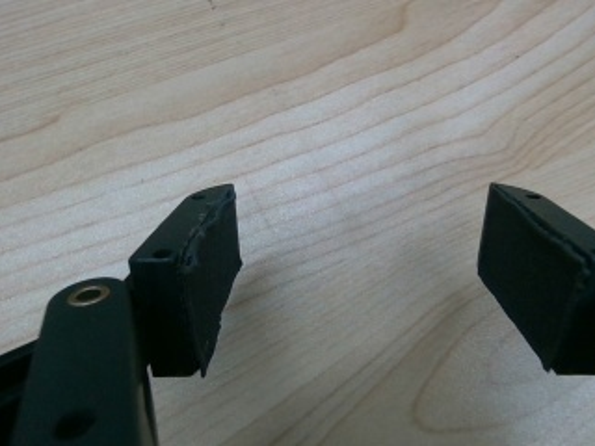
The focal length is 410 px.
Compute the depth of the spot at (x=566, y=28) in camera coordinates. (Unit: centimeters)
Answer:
15.0 centimeters
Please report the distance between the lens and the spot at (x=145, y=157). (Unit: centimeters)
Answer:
13.3 centimeters
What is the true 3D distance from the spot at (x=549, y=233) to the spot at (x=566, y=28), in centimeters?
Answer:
12.5 centimeters
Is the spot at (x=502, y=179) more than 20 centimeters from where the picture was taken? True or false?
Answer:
False
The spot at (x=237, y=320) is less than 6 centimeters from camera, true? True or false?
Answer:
False
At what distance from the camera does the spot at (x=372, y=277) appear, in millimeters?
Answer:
112 millimeters
